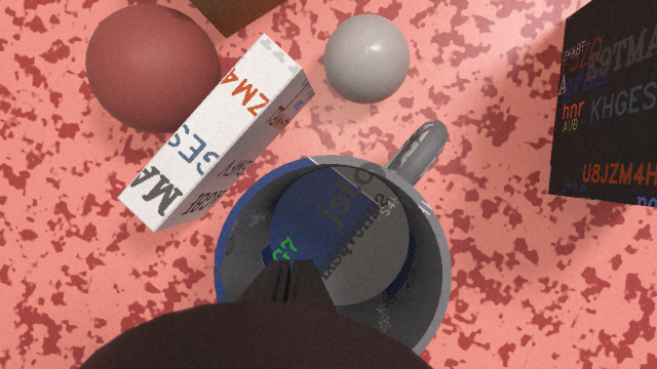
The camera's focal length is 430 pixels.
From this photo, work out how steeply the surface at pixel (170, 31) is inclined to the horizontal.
43 deg
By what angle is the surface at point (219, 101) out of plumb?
90 deg
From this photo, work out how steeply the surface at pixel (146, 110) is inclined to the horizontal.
49 deg
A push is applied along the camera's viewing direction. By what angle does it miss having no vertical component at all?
86 deg
